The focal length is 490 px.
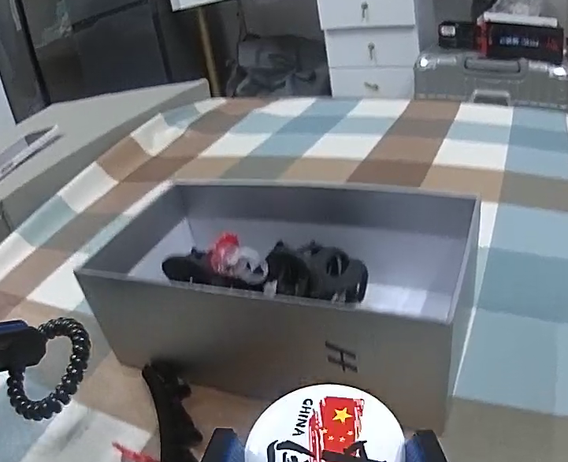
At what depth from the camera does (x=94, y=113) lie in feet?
2.19

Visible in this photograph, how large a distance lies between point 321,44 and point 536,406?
201.4 cm

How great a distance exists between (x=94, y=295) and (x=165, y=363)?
0.168ft

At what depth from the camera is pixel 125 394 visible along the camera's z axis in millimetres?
239

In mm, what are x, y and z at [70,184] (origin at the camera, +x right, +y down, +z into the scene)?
(-230, -58, 490)

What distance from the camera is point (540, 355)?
209 millimetres

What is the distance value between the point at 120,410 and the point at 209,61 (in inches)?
78.67

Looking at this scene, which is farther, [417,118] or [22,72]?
[22,72]

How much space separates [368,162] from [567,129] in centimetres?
23.5

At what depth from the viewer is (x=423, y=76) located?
1.36m

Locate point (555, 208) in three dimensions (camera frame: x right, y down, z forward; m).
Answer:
(0.202, -0.024, 0.325)

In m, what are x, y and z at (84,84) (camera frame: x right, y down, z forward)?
(-1.009, -0.771, 2.253)

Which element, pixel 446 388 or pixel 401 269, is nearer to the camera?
pixel 446 388

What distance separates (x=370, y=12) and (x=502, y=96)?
55.8 centimetres

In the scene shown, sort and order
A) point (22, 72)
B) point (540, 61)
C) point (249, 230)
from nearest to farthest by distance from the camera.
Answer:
point (249, 230) < point (540, 61) < point (22, 72)

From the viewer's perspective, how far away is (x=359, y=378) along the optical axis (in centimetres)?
18.3

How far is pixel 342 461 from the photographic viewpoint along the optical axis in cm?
11.0

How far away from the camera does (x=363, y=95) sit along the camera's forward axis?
1.72 metres

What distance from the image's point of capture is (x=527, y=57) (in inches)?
47.19

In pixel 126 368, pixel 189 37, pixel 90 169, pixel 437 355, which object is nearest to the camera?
pixel 437 355

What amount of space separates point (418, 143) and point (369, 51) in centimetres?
129.3

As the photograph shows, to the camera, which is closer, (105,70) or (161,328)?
(161,328)

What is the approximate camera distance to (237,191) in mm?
286
